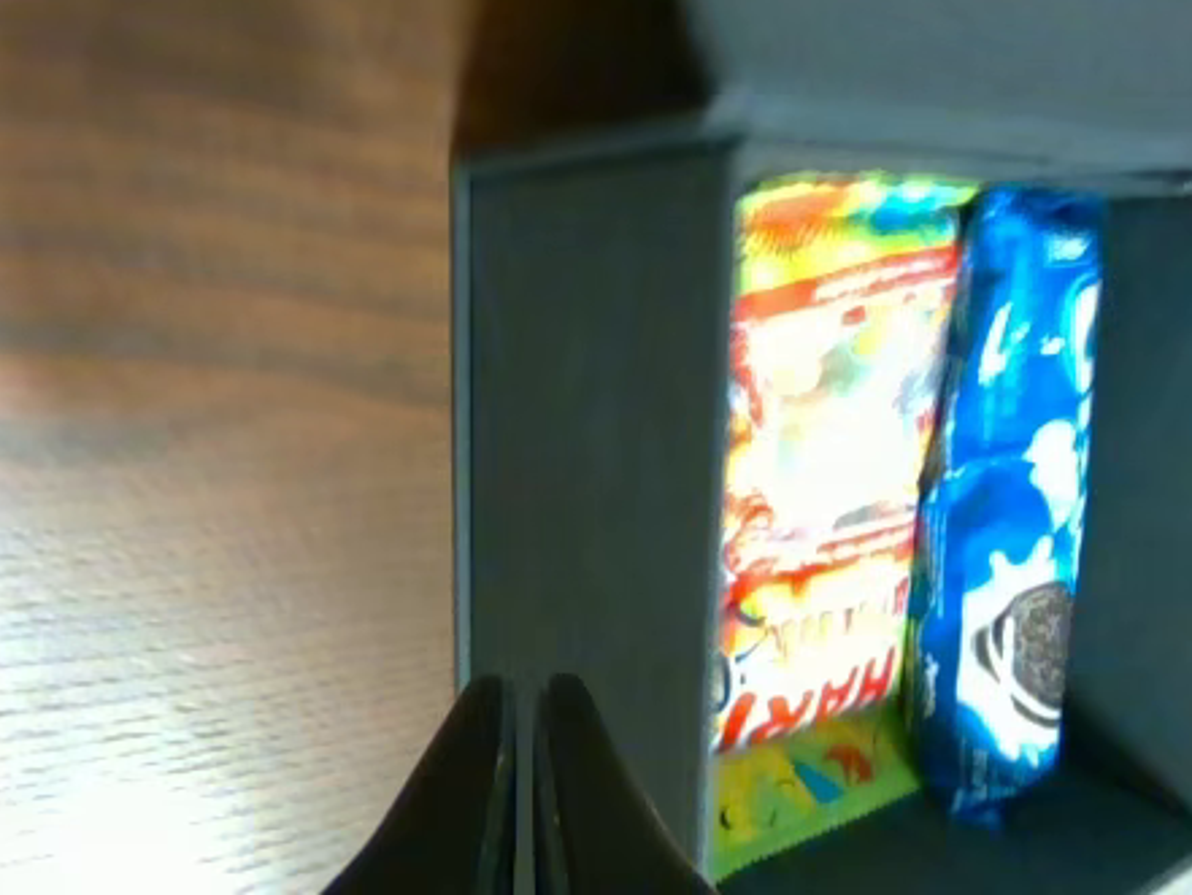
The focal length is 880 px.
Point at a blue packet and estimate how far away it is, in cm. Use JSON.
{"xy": [1004, 485], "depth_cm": 23.3}
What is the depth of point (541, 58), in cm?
18.5
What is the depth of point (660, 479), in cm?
13.1
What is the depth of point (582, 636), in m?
0.155
